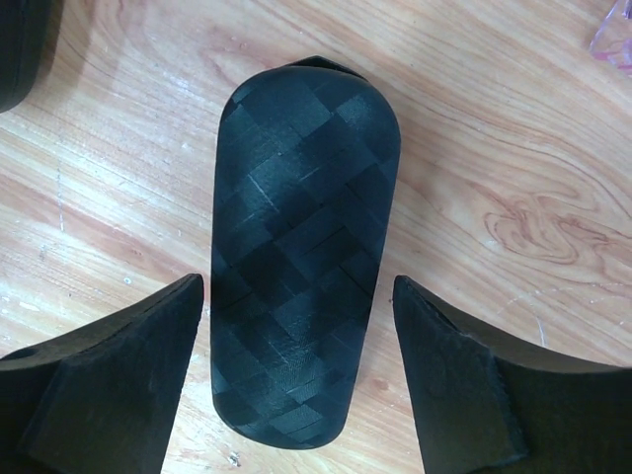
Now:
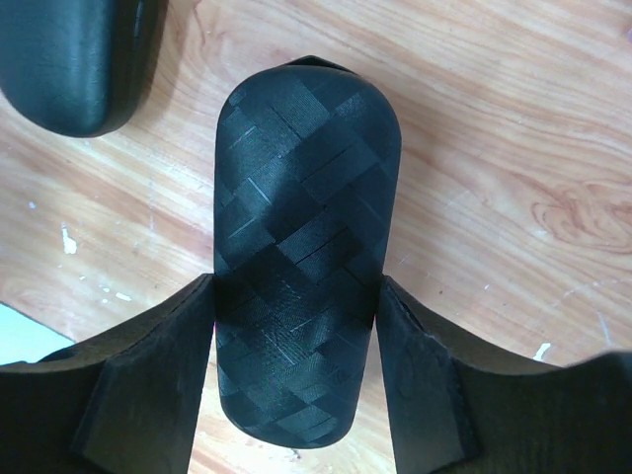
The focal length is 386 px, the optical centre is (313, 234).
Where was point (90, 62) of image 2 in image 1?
out of view
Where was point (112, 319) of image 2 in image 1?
[14, 331]
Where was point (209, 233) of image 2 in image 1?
[136, 236]
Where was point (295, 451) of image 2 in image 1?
[235, 459]
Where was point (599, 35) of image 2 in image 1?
[562, 44]
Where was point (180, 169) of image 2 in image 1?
[95, 161]
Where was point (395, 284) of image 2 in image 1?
on the gripper
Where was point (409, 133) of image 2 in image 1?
hidden
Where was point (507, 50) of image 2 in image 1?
[471, 51]
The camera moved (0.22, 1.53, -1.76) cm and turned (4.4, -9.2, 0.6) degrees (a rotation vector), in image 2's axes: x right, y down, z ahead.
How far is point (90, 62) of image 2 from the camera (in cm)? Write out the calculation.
Same point in image 1: out of view, so can't triangulate
Estimated depth: about 14.4 cm
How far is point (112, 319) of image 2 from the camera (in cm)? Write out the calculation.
Same point in image 1: (14, 331)
Lens distortion: small
With the camera's turn undone = (14, 331) rotated by (-4.4, 9.2, -0.6) degrees = (99, 354)
Shift in y = 354 - 319 = 35 px
Pixels from centre = 354 - 234 = 120 px
Depth = (focal length * move down - pixels from centre * move ahead) / shift = (386 * 1.53 - 120 * (-1.76)) / 35 = (590.58 - (-211.2)) / 35 = 801.78 / 35 = 22.9 cm
